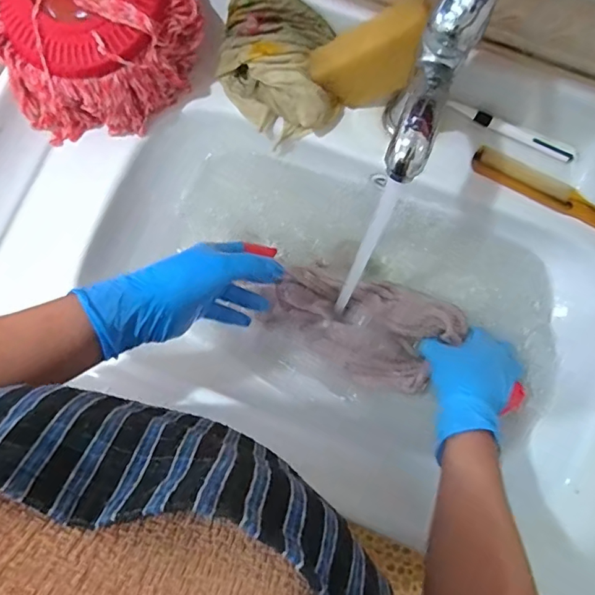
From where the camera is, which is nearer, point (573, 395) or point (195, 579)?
point (195, 579)

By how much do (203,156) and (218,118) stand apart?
0.046m

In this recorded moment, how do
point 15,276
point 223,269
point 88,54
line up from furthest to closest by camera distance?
point 15,276 → point 88,54 → point 223,269

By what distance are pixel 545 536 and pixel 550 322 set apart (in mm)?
226

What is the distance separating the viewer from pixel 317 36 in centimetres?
51.6

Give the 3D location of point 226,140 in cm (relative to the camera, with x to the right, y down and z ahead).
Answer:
(-8.5, -18.8, 59.5)

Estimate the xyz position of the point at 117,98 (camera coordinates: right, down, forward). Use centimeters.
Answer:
(-18.0, -19.9, 49.8)

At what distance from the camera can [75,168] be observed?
0.546 m

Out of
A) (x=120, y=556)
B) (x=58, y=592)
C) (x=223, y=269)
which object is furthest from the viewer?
(x=223, y=269)

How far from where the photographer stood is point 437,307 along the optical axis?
1.828ft

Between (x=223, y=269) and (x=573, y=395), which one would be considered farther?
(x=573, y=395)

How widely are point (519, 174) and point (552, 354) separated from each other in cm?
20.3

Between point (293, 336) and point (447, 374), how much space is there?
6.84 inches

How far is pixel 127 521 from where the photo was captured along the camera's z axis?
195 mm

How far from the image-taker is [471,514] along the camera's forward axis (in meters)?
0.357

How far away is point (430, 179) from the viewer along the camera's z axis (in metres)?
0.549

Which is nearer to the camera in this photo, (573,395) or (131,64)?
(131,64)

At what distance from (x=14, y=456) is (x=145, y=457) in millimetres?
53

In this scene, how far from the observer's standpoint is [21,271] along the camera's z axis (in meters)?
0.523

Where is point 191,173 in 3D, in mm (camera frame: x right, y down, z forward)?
(-126, -148, 595)

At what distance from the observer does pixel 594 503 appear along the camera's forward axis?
0.485 m

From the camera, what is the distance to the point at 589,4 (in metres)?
0.425

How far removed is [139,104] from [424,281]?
0.377 metres
